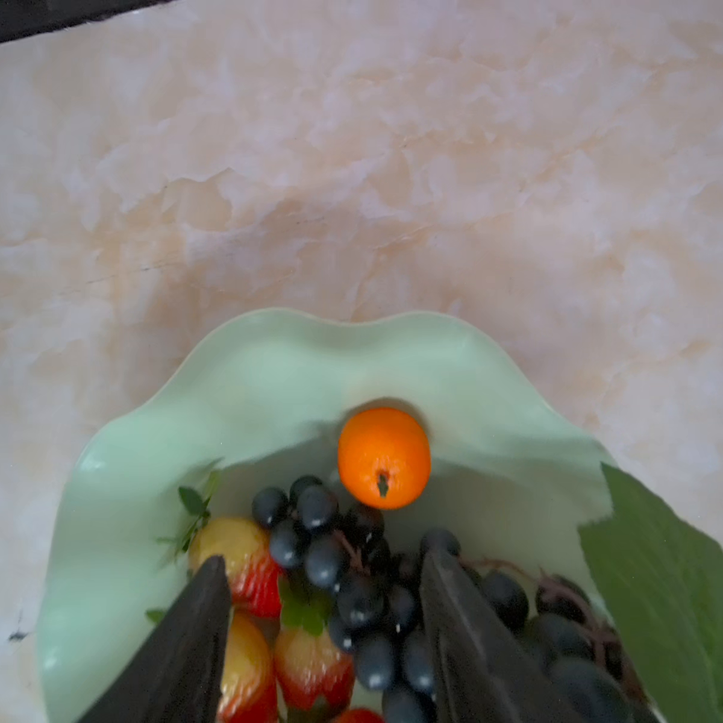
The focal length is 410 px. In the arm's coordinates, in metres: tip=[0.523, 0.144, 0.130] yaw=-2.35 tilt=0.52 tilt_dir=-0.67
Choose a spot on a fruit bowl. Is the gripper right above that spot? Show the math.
Fruit bowl: at (254, 405)
Where the gripper would land: (334, 462)
Error right in the picture ≈ -0.032 m
Error up in the picture ≈ 0.030 m
Picture right, in the arm's axes = (cos(yaw), sin(yaw)) = (cos(-2.35), sin(-2.35)) = (-0.703, -0.711)
Picture up, in the arm's axes = (-sin(yaw), cos(yaw)) = (0.711, -0.703)
Move = error right × picture right + error up × picture up = -0.032 × (-0.703, -0.711) + 0.030 × (0.711, -0.703) = (0.044, 0.002) m
New position = tip + move = (0.523, 0.144) + (0.044, 0.002) = (0.567, 0.146) m
Distance to move = √(0.044² + 0.002²) = 0.044 m
Lined up (within 0.02 m)? 0.044 ≥ 0.02, so no
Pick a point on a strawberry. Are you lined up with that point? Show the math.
Strawberry: at (234, 538)
Where the gripper would land: (334, 462)
Error right in the picture ≈ -0.043 m
Error up in the picture ≈ -0.024 m
Picture right, in the arm's axes = (cos(yaw), sin(yaw)) = (cos(-2.35), sin(-2.35)) = (-0.703, -0.711)
Picture up, in the arm's axes = (-sin(yaw), cos(yaw)) = (0.711, -0.703)
Move = error right × picture right + error up × picture up = -0.043 × (-0.703, -0.711) + (-0.024) × (0.711, -0.703) = (0.013, 0.047) m
New position = tip + move = (0.523, 0.144) + (0.013, 0.047) = (0.536, 0.191) m
Distance to move = √(0.013² + 0.047²) = 0.049 m
Lined up (within 0.02 m)? 0.049 ≥ 0.02, so no
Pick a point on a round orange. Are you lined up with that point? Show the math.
Round orange: at (383, 447)
Where the gripper would land: (334, 462)
Error right in the picture ≈ 0.022 m
Error up in the picture ≈ 0.012 m
Picture right, in the arm's axes = (cos(yaw), sin(yaw)) = (cos(-2.35), sin(-2.35)) = (-0.703, -0.711)
Picture up, in the arm's axes = (-sin(yaw), cos(yaw)) = (0.711, -0.703)
Move = error right × picture right + error up × picture up = 0.022 × (-0.703, -0.711) + 0.012 × (0.711, -0.703) = (-0.007, -0.024) m
New position = tip + move = (0.523, 0.144) + (-0.007, -0.024) = (0.516, 0.120) m
Distance to move = √((-0.007)² + (-0.024)²) = 0.025 m
Lined up (within 0.02 m)? 0.025 ≥ 0.02, so no
